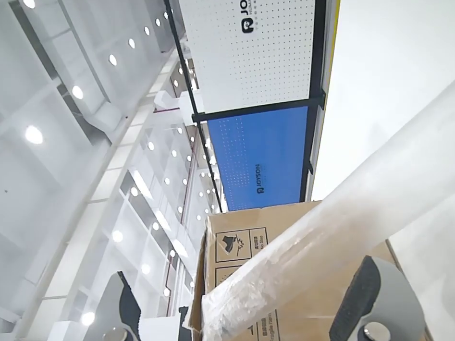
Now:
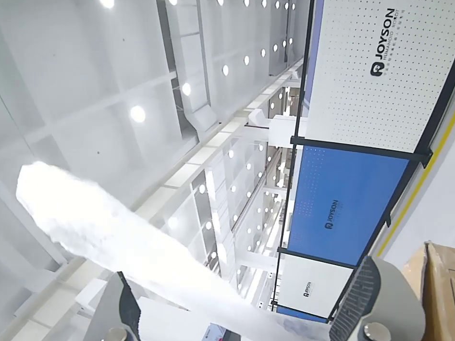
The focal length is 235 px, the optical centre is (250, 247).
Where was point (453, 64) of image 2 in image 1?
[316, 0]
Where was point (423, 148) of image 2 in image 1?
[316, 91]
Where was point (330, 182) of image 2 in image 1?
[248, 148]
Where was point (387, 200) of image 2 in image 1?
[303, 149]
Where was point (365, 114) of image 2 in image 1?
[256, 72]
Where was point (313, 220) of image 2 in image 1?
[246, 188]
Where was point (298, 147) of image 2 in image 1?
[203, 123]
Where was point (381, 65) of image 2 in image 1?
[249, 21]
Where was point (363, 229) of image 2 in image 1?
[294, 181]
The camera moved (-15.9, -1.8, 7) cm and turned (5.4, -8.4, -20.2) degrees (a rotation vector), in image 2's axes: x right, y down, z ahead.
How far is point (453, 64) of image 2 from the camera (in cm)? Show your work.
In image 1: (316, 0)
Lens distortion: too large to triangulate
Depth: about 148.6 cm
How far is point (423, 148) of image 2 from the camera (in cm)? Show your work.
In image 1: (316, 91)
Lens distortion: too large to triangulate
Depth: about 194.7 cm
